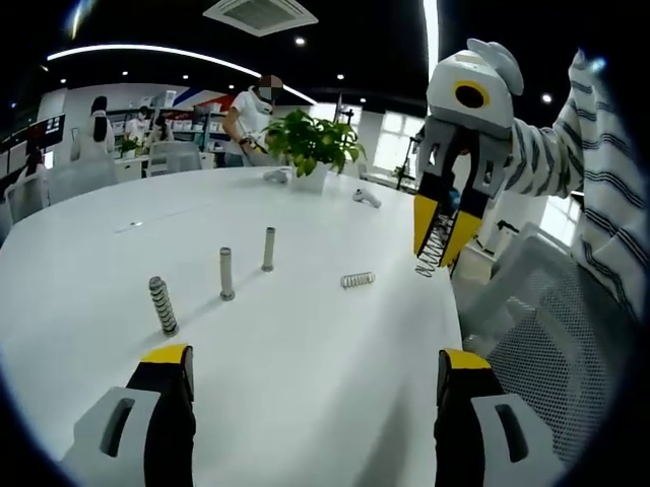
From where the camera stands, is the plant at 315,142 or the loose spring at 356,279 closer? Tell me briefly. Going with the loose spring.
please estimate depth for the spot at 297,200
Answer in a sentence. That's 677 mm.
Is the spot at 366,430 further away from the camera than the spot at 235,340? Nope
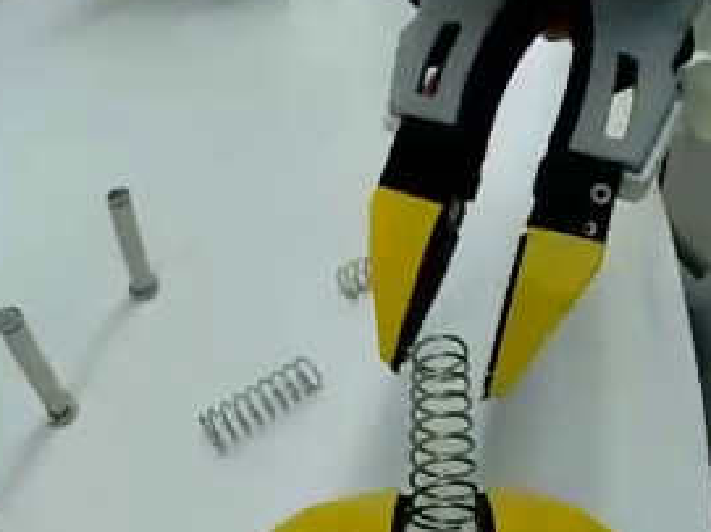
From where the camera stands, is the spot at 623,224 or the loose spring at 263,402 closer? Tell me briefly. Going with the loose spring at 263,402.
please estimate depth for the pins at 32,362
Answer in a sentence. That's 187 mm.
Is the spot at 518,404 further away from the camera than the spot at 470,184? Yep
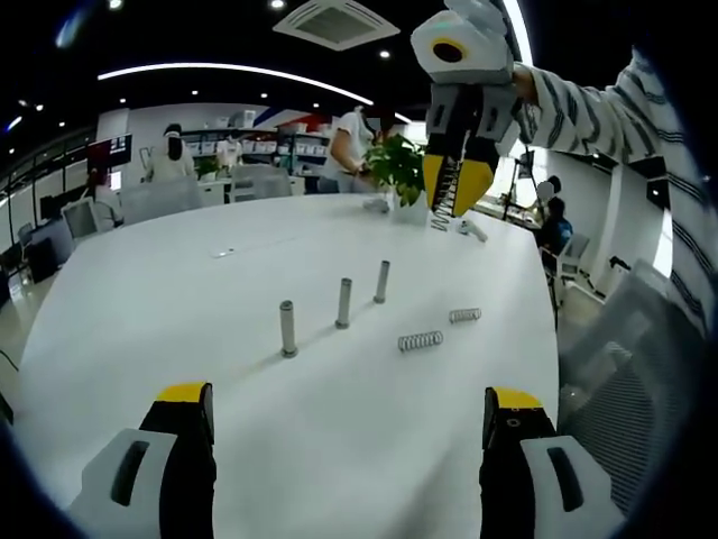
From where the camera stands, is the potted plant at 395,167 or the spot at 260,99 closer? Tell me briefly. Going with the potted plant at 395,167.
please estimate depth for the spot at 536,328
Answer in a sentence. That's 296 mm.
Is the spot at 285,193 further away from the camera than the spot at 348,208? Yep
